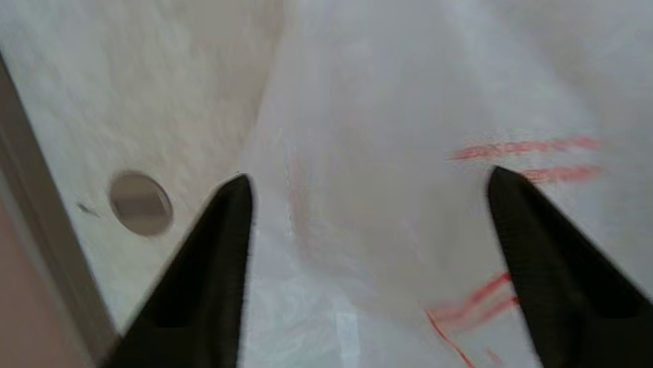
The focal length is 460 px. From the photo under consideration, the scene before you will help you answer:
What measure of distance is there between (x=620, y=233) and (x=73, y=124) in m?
0.429

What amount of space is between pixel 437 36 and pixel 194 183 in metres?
0.217

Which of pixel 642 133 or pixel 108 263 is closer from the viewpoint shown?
pixel 642 133

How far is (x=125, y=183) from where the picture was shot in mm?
394

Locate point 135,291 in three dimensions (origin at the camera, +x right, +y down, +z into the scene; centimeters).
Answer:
(-18.3, 10.2, 43.6)

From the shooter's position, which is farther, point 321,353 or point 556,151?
point 321,353

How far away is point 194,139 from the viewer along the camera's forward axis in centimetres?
36.6

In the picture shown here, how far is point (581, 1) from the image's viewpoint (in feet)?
0.893

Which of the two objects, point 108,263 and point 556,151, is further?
point 108,263

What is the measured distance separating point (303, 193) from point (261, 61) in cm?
10.1

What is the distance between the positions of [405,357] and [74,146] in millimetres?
333

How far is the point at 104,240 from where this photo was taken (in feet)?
1.383

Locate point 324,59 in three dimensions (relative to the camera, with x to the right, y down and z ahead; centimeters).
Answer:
(-0.2, -8.5, 32.2)

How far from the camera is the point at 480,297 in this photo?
1.159 feet

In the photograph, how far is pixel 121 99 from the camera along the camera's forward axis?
368 millimetres

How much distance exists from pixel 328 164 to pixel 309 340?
16.7 centimetres

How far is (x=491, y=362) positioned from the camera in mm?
370

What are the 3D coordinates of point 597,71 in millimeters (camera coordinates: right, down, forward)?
(167, -69, 287)

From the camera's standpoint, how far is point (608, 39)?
28.0 cm

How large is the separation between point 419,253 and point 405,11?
17.4 centimetres

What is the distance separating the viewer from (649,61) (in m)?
0.282
